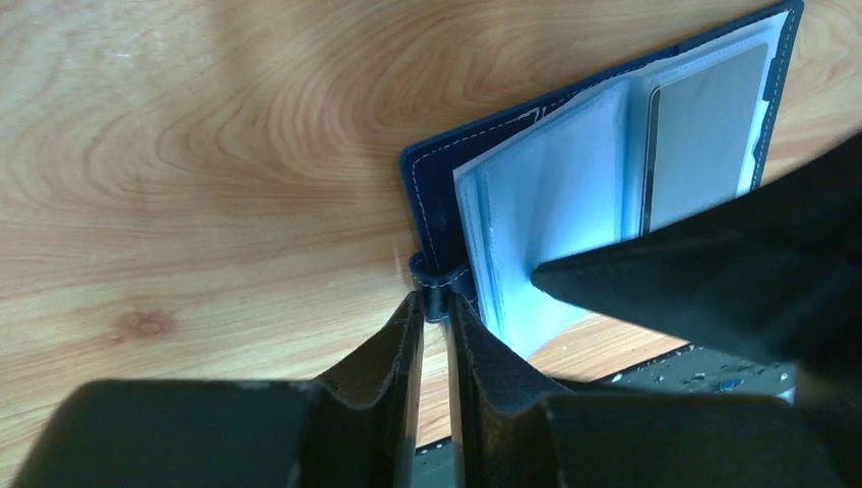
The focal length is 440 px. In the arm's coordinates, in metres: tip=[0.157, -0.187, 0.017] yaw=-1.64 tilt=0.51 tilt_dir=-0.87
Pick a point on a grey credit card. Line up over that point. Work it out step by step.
Grey credit card: at (704, 104)
Going straight down, the gripper lands at: (421, 278)
Offset right in the image ≈ 0.103 m
Offset up in the image ≈ 0.057 m
Image right, in the arm's axes = (cos(yaw), sin(yaw)) = (cos(-1.64), sin(-1.64)) = (-0.069, -0.998)
Image up, in the arm's axes = (-sin(yaw), cos(yaw)) = (0.998, -0.069)
Move = offset right × image right + offset up × image up = 0.103 × (-0.069, -0.998) + 0.057 × (0.998, -0.069) = (0.050, -0.107) m
Target = tip + move = (0.157, -0.187) + (0.050, -0.107) = (0.207, -0.294) m
Length of the move = √(0.050² + (-0.107)²) = 0.118 m
Lined up already (within 0.02 m)? 0.118 ≥ 0.02, so no
